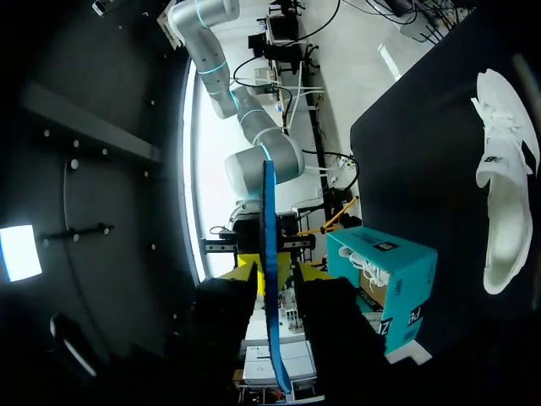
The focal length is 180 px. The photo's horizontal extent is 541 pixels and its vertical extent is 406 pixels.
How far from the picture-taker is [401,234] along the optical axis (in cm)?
40.1

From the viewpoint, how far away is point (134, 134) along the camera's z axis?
7.674 feet

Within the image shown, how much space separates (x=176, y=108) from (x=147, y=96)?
0.770 m

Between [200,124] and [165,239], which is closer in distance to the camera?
[165,239]

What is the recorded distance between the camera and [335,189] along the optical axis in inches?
91.09

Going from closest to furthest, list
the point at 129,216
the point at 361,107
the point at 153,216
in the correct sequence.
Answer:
the point at 361,107
the point at 129,216
the point at 153,216

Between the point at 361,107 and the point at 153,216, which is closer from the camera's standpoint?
the point at 361,107

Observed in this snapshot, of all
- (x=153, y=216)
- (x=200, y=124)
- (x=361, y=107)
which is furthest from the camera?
(x=200, y=124)

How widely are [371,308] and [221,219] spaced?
10.028 feet

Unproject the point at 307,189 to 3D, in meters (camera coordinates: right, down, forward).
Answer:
(0.606, -0.182, 3.242)

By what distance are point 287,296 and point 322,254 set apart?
3.427 feet

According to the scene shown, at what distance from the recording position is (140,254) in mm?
2308

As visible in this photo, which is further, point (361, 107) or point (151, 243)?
point (151, 243)

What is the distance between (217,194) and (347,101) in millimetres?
2654

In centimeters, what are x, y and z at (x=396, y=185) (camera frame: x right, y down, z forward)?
(33.8, -3.7, 40.8)

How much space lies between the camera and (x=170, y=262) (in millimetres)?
2906

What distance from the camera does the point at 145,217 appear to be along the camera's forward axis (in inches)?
103.55

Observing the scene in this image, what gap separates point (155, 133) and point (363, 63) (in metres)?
3.722

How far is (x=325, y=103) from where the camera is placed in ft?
8.683

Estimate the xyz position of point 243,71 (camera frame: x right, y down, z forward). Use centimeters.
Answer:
(-65.0, -271.5, 305.2)

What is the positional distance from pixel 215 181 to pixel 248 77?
7.459 feet

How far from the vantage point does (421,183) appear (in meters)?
0.308

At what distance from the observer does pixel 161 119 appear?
2896 millimetres
